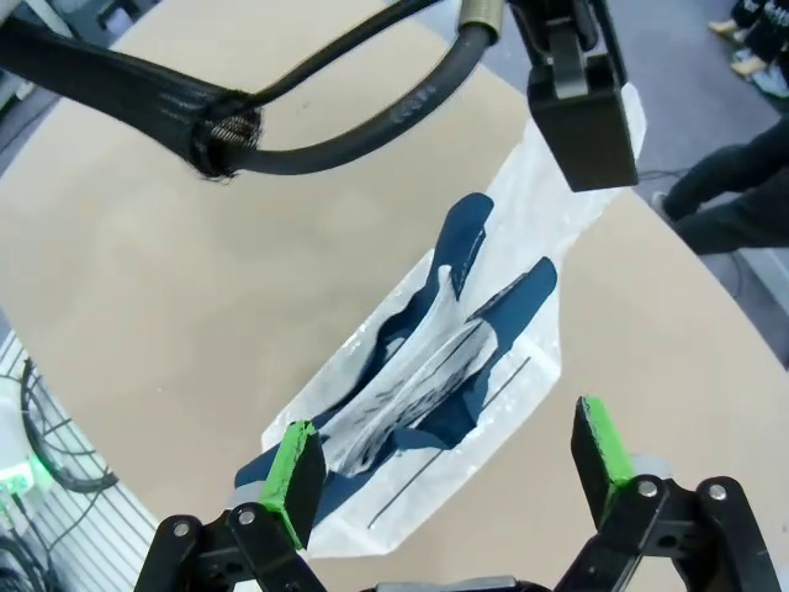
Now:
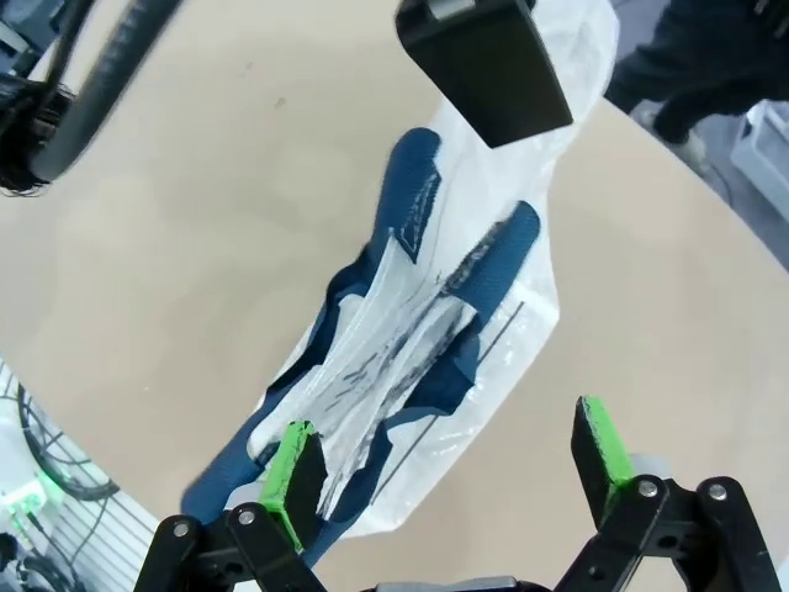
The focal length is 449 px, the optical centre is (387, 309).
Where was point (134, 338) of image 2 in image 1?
[162, 342]
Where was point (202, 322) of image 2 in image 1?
[232, 337]
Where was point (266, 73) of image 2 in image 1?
[321, 116]
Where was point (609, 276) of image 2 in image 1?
[609, 343]
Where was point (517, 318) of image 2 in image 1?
[522, 371]
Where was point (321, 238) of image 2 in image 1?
[354, 277]
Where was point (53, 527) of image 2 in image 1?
[35, 512]
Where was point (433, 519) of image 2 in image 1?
[424, 548]
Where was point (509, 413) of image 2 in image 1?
[506, 457]
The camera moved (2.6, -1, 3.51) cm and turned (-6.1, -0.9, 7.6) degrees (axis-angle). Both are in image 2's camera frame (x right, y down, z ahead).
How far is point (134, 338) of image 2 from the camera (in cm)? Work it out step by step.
Same point in image 1: (162, 342)
Lens distortion: too large to triangulate
Estimated depth ~ 39.1 cm
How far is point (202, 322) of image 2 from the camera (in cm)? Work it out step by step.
Same point in image 1: (232, 337)
Lens distortion: too large to triangulate
Estimated depth ~ 38.7 cm
